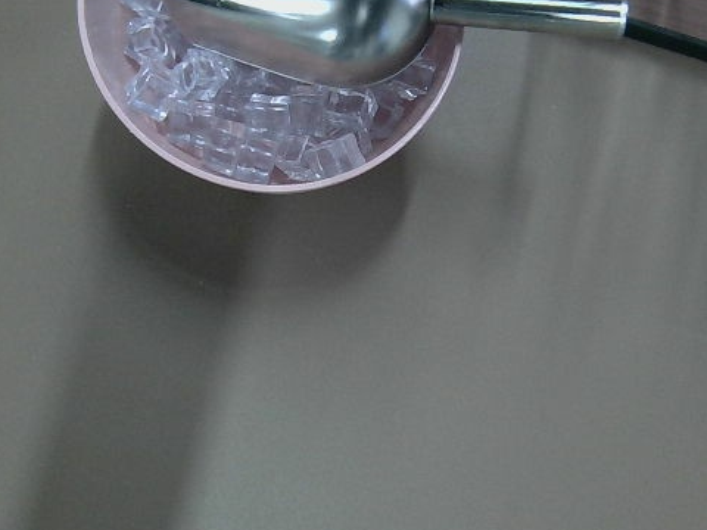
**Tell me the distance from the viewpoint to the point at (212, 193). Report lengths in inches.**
17.3 inches, roughly.

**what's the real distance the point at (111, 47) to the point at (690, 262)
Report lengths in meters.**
Around 0.388 meters.

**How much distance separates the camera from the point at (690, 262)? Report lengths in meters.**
Around 0.460 meters.

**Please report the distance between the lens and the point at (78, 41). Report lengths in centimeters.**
It's 44.3 centimeters away.

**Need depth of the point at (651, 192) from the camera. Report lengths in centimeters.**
About 46.4 centimeters.

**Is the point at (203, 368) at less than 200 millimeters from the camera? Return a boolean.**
False

